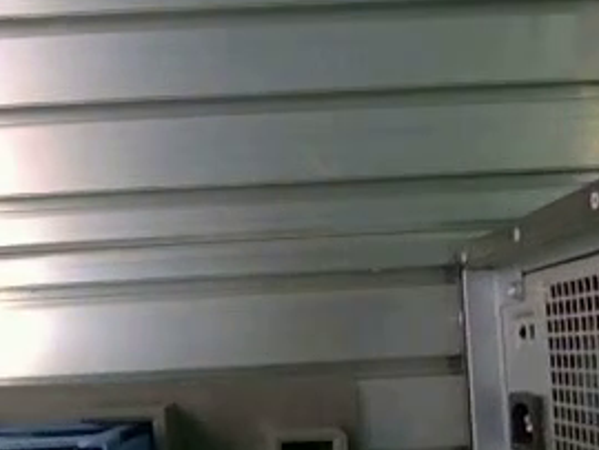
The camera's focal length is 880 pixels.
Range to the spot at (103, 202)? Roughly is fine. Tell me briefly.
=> Approximately 38 cm.
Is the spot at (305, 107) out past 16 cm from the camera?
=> yes
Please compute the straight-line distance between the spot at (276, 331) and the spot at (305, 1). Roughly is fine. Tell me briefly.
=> approx 15 cm
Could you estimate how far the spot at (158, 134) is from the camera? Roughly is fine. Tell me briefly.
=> Approximately 39 cm.
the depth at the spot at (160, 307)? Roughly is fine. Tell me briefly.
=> Approximately 38 cm.
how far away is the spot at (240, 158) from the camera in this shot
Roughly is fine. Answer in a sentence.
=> It's roughly 39 cm from the lens.
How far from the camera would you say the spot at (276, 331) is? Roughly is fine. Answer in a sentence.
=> I'd say 38 cm.
